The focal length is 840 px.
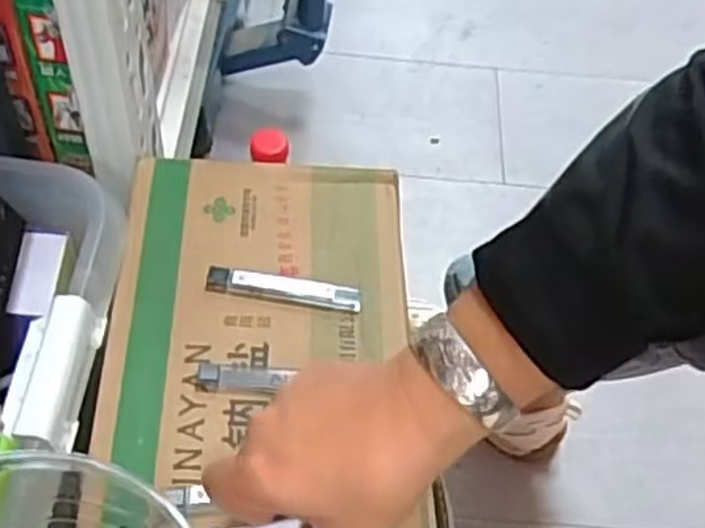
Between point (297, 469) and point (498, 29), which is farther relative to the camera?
point (498, 29)

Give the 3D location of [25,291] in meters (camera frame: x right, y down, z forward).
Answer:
(-0.219, 0.019, 0.559)

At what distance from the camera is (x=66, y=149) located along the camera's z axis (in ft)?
2.284

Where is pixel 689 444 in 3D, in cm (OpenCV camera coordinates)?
(32.5, 17.5, 80.6)

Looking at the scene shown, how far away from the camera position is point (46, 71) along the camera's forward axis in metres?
0.641

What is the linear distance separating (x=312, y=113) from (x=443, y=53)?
0.713 ft

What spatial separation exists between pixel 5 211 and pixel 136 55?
0.472 feet

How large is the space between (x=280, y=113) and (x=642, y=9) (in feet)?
1.820

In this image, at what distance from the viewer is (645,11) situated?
1.225 metres

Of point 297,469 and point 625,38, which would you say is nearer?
point 297,469

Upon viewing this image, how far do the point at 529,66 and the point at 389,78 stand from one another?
0.193m

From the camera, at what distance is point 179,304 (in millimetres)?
525

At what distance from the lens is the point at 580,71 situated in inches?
45.17

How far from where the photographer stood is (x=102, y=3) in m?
0.504

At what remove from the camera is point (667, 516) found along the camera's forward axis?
2.544 ft

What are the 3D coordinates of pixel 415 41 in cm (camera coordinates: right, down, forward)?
(8.6, -30.4, 117.2)

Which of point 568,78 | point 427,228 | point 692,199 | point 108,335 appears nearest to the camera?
point 692,199

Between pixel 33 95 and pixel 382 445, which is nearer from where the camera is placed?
pixel 382 445

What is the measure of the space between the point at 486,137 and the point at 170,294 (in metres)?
0.609

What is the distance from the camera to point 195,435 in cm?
47.5

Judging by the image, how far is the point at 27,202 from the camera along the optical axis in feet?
1.845

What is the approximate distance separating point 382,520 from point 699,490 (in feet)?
1.797

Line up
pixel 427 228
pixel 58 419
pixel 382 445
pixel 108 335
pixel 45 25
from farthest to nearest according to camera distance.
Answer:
pixel 427 228 > pixel 45 25 > pixel 108 335 > pixel 58 419 > pixel 382 445
